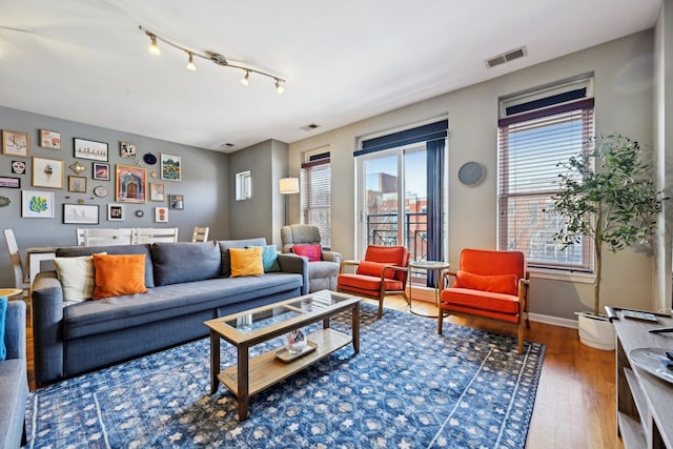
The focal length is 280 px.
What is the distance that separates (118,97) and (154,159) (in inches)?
74.2

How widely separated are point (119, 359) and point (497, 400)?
2.66 meters

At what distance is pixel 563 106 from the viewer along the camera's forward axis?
9.43ft

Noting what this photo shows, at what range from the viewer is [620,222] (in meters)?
2.48

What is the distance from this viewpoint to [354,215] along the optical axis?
470 centimetres

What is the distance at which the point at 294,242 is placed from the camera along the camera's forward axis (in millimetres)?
4613

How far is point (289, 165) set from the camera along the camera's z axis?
5820mm

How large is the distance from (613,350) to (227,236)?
6.57 meters

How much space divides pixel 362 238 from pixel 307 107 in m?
2.22

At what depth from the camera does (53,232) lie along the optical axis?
14.3 feet

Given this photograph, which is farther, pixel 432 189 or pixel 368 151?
pixel 368 151

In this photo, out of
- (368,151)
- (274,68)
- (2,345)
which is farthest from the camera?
(368,151)

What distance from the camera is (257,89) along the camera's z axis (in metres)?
3.53

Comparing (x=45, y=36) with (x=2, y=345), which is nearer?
(x=2, y=345)

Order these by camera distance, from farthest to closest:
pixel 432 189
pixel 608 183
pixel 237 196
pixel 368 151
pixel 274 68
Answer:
1. pixel 237 196
2. pixel 368 151
3. pixel 432 189
4. pixel 274 68
5. pixel 608 183

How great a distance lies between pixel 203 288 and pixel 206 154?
450cm

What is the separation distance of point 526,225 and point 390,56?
2.39 metres

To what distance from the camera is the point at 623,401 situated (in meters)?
1.39

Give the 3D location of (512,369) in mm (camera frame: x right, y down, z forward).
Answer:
(1292, 1065, 2023)

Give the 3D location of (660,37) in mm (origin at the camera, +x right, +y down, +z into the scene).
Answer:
(2598, -1499, 2209)

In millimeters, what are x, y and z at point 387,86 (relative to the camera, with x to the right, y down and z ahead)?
(645, -1741, 3486)

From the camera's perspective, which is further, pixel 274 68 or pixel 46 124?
pixel 46 124

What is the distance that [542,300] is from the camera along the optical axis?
2.99 metres
